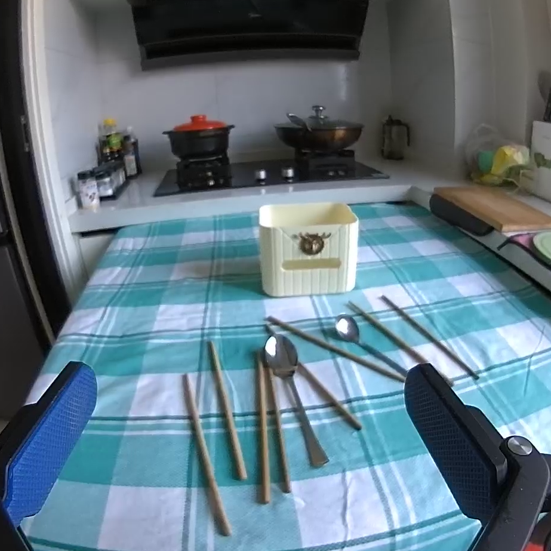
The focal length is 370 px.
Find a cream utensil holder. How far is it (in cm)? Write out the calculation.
Position in the image: (309, 244)
Edge pixels: (260, 251), (357, 247)
Span in pixels = sqrt((357 - 260)^2 + (251 - 247)^2) = 97 px
Real span ≈ 15.7 cm
Distance = focal length * real span / span in pixels = 370 * 15.7 / 97 = 59.9 cm
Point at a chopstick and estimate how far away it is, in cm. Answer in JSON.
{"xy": [186, 384], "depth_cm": 43.6}
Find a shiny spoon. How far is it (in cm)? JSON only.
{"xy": [279, 349], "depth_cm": 46.0}
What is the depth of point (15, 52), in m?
0.692
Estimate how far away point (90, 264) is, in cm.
103.4
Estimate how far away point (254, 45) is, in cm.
124.1
